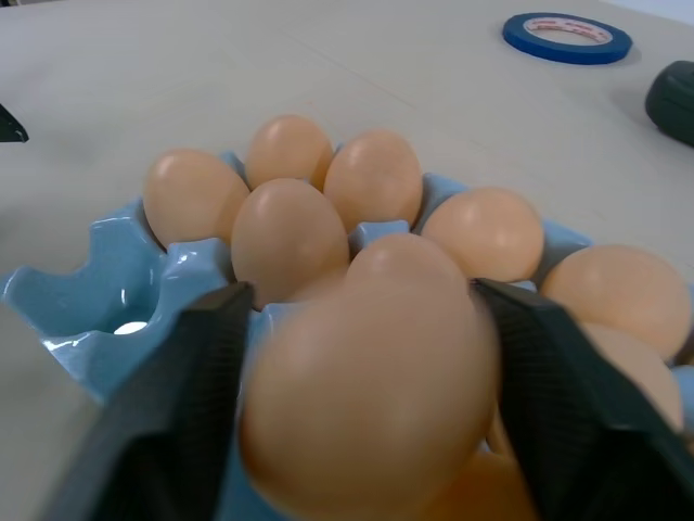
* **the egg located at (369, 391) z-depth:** 66 mm
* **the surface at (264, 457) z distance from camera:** 69 mm
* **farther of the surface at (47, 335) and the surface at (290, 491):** The surface at (47, 335)
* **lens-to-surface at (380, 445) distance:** 64 mm
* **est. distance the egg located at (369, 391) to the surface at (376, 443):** 8 mm
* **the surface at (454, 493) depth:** 72 mm
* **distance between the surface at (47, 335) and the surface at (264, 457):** 106 mm
